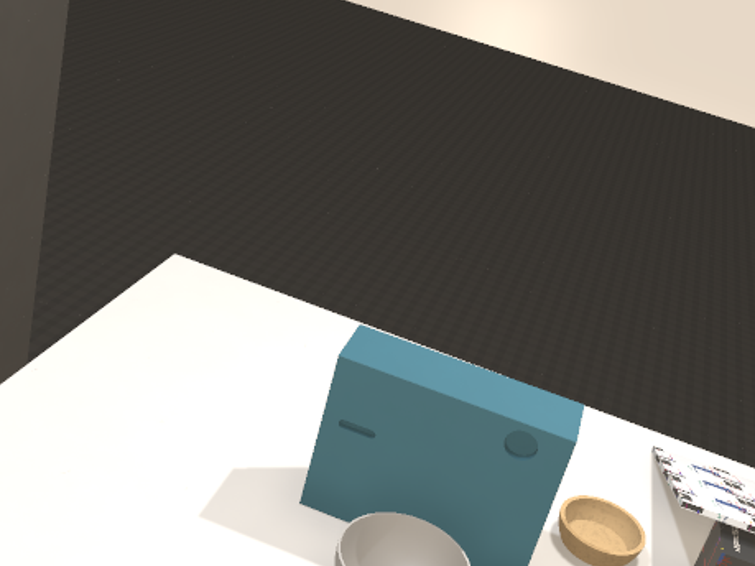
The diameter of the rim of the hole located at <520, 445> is 0.9 in.
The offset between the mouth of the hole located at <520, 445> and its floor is 0.3 in.
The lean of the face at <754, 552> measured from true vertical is 90 degrees.
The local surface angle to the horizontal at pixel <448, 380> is 0 degrees.
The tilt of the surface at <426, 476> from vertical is 0 degrees.
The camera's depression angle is 26 degrees.
